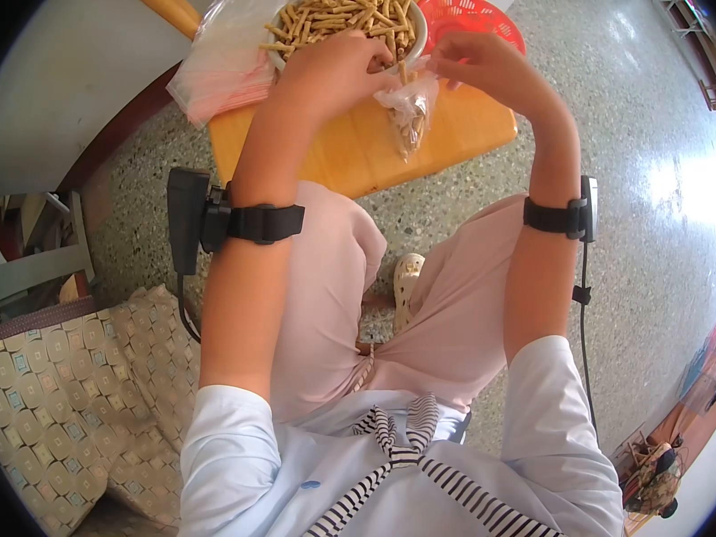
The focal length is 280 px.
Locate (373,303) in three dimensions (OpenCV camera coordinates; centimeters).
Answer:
(4.5, 10.2, 80.3)

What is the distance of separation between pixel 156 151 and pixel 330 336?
94.6 centimetres

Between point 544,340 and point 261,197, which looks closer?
point 261,197

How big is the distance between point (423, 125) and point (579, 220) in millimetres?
208

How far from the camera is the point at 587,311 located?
81.2 centimetres

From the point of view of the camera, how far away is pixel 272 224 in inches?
7.07

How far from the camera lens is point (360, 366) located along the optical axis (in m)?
0.397

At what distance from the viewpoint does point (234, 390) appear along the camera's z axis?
18.8cm

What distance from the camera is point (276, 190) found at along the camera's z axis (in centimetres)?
17.8

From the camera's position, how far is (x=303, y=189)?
0.743ft

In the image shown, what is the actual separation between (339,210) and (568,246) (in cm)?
21.3

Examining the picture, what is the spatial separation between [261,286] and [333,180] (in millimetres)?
188

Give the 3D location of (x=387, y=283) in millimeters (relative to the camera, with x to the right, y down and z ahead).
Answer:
(86, 44, 797)

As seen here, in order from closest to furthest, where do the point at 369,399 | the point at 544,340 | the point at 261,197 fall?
the point at 261,197 → the point at 544,340 → the point at 369,399

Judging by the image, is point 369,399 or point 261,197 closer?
point 261,197

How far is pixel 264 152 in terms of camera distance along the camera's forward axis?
0.550ft

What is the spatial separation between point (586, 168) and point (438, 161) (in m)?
0.840

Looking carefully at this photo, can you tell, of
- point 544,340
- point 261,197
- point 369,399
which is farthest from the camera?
point 369,399

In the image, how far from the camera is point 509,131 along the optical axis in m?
0.321

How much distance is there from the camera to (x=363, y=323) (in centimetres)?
82.5

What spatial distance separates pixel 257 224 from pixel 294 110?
0.082 m

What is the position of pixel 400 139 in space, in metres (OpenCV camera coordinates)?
(0.051, -0.158, 0.310)
